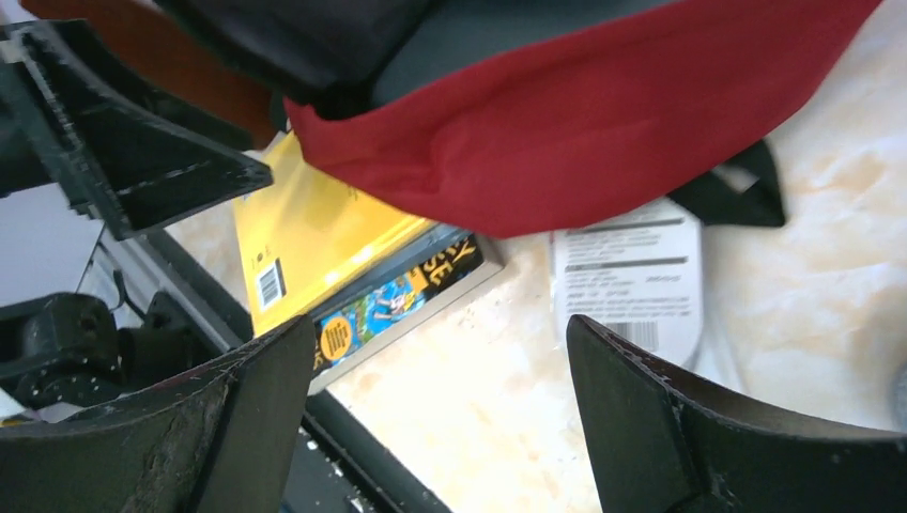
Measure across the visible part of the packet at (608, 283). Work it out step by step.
Actual size ≈ 7.4 cm
Opposite edges: (552, 285), (702, 282)
Size in pixels = √((702 - 552)² + (285 - 282)²) = 150 px
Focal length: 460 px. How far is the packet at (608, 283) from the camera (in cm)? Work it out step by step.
Depth = focal length × actual size / size in pixels = 460 × 7.4 / 150 = 22.7 cm
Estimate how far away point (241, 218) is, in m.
0.40
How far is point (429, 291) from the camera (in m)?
0.31
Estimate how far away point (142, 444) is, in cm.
6.3
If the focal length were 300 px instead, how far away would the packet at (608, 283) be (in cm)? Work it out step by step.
Depth = focal length × actual size / size in pixels = 300 × 7.4 / 150 = 14.8 cm
